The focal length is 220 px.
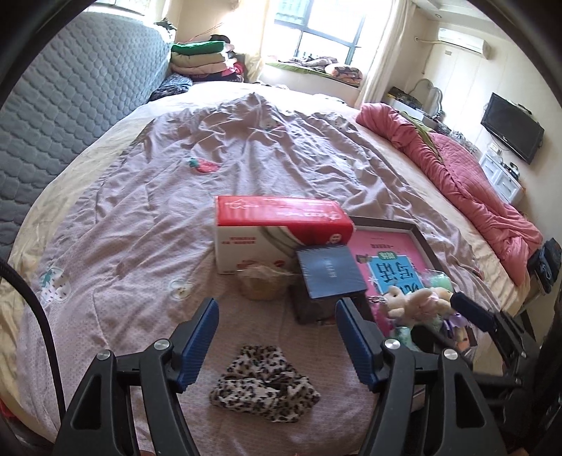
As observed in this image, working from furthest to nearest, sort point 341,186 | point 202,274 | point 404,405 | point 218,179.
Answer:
point 341,186 > point 218,179 > point 202,274 > point 404,405

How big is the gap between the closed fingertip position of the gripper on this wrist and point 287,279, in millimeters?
117

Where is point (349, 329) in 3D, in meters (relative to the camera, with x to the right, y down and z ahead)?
(0.033, 0.040, 0.092)

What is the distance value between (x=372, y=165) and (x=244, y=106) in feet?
1.494

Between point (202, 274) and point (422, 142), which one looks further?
point (422, 142)

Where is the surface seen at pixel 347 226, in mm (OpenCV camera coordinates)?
(91, -25, 274)

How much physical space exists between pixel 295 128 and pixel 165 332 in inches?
29.39

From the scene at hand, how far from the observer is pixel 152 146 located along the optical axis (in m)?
0.427

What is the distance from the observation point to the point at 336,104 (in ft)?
4.574

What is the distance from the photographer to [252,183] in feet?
1.403

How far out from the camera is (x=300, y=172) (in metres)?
0.489

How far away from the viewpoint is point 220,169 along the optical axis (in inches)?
17.67

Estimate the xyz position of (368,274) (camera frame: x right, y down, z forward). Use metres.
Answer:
(0.144, 0.046, 0.324)

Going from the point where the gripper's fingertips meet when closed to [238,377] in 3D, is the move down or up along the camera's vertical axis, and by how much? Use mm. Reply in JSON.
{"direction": "down", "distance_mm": 101}

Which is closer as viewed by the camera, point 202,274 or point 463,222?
point 202,274

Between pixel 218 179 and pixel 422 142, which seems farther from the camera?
pixel 422 142

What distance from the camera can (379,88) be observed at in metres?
2.216

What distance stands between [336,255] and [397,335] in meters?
0.131

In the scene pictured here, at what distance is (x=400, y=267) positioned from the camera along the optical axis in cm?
35.2

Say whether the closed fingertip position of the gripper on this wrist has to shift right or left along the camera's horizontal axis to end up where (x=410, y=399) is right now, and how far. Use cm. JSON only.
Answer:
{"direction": "right", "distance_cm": 4.1}

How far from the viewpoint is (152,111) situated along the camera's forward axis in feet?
2.082

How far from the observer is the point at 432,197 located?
2.158 feet

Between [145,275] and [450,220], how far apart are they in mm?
851

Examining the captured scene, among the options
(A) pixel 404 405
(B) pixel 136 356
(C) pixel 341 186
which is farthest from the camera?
(C) pixel 341 186

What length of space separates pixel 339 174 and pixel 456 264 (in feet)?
1.302

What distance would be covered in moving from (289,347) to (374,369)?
18.7 centimetres

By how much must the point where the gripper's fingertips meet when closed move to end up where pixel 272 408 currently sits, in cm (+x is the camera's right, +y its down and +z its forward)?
(-0.6, 11.7, 2.9)
